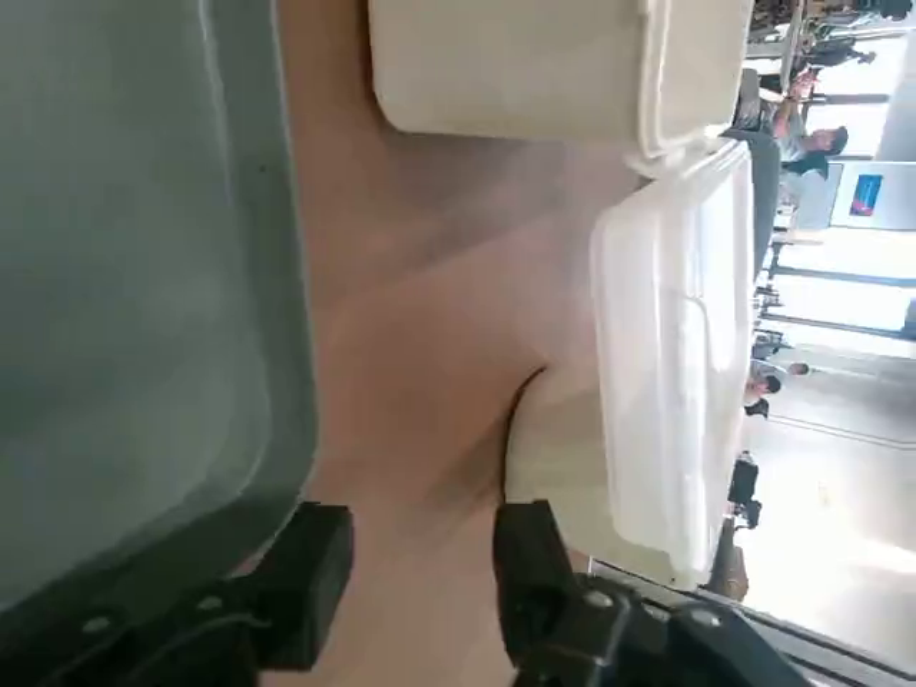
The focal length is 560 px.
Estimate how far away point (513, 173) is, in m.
0.332
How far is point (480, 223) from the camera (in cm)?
30.6
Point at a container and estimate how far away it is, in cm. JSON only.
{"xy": [637, 75], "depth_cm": 15.2}
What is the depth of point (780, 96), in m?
4.195
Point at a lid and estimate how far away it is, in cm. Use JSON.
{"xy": [673, 246], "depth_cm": 17.3}
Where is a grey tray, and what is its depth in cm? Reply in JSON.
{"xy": [158, 418], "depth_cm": 15.2}
